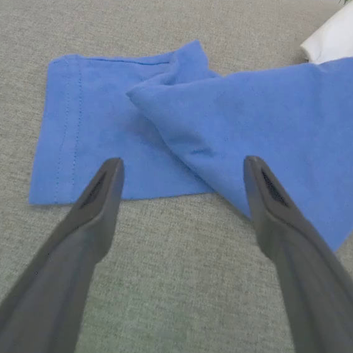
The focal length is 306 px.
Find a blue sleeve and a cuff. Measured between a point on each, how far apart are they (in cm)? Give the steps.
Blue sleeve: at (275, 112), depth ≈ 17.4 cm
Cuff: at (60, 125), depth ≈ 17.2 cm
Difference in the image plane ≈ 12.2 cm
Depth difference = 17.4 − 17.2 = 0.2 cm
Total distance = √(difference in the image plane² + depth difference²) = √(12.2² + 0.2²) = 12.2 cm
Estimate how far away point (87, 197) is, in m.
0.09
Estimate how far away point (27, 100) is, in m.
0.18
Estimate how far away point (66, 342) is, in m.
0.06
